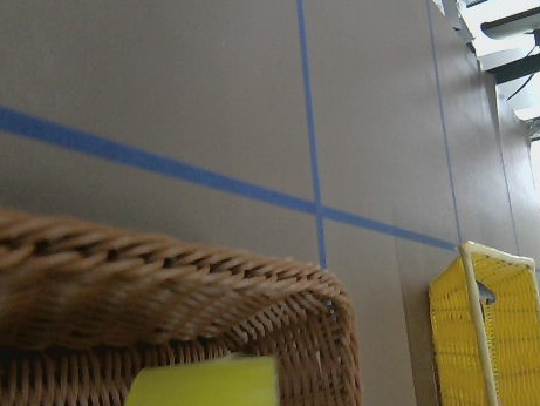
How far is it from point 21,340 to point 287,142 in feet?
0.839

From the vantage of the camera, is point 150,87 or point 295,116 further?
point 295,116

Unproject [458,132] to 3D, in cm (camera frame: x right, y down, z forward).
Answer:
(29.6, -11.1, 85.4)

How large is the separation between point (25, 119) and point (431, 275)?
506 mm

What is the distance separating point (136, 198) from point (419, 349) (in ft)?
1.280

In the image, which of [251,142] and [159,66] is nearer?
[159,66]

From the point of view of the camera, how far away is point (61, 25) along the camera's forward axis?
26.0cm

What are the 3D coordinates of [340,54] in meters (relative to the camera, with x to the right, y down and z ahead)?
(0.068, -0.144, 0.527)

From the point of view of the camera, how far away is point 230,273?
0.225 m

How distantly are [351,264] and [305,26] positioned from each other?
0.693 feet

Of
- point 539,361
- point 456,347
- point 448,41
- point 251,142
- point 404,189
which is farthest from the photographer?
point 448,41

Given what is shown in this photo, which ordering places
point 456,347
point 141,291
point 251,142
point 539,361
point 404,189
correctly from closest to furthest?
point 141,291
point 251,142
point 456,347
point 404,189
point 539,361

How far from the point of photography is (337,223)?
461mm

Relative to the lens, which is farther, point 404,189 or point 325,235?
point 404,189

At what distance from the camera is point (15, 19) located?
9.42 inches

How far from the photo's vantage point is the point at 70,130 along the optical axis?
0.832 feet

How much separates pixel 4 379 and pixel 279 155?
0.814 feet

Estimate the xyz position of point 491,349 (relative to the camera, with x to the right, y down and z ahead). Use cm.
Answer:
(30.4, 20.1, 74.8)

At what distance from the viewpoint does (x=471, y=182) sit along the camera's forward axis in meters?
0.868

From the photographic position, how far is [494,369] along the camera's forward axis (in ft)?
2.445

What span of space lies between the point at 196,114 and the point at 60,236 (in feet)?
0.588

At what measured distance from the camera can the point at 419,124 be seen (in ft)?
2.300

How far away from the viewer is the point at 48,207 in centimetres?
23.7
